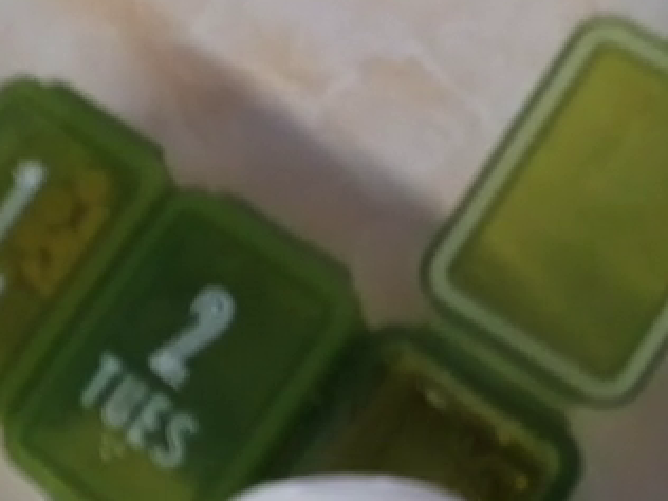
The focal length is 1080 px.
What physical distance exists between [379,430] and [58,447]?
0.037 metres

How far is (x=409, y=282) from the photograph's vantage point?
14.4cm

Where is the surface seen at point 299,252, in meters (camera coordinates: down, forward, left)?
(0.000, 0.122, 0.004)

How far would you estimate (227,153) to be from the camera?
0.506ft

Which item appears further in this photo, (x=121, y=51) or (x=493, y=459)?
(x=121, y=51)

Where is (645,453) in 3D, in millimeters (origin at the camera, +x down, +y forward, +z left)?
(26, 132, -39)

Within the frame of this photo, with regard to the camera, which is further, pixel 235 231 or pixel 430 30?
pixel 430 30

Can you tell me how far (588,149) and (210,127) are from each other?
0.059 metres

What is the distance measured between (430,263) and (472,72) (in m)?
0.038

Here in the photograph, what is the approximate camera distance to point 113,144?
5.12 inches

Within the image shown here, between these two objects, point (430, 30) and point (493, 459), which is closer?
point (493, 459)

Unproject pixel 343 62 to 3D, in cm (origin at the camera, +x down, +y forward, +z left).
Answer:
(-2.7, 15.5, -0.1)

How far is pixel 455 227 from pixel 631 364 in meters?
0.025

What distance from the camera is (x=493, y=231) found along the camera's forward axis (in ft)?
0.402

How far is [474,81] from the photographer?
150 mm

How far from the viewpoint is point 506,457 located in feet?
0.378

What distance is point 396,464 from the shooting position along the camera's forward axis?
0.382 ft

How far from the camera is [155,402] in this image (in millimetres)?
121

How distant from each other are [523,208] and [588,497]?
1.52 inches

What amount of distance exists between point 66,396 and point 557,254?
0.059 metres

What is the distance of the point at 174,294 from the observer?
0.405 feet
